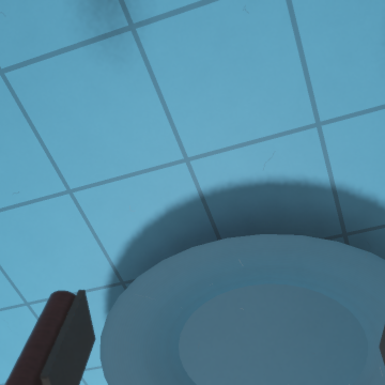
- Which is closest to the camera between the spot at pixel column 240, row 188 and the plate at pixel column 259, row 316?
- The spot at pixel column 240, row 188
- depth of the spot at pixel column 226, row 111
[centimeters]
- 17.7 cm
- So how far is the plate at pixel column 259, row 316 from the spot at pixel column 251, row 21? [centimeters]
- 14.0 cm
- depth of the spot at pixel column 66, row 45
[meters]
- 0.172 m
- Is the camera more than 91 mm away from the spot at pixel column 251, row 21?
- Yes
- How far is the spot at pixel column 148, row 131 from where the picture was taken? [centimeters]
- 18.6 cm
